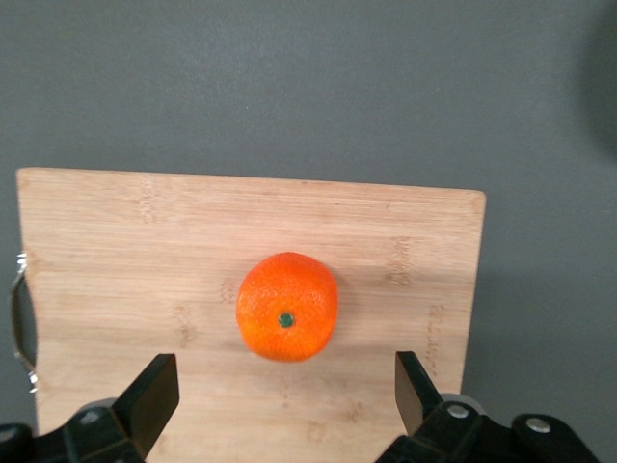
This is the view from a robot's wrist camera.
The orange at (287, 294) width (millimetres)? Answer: 62
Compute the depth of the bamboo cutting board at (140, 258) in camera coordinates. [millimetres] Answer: 272
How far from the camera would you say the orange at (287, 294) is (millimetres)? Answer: 222
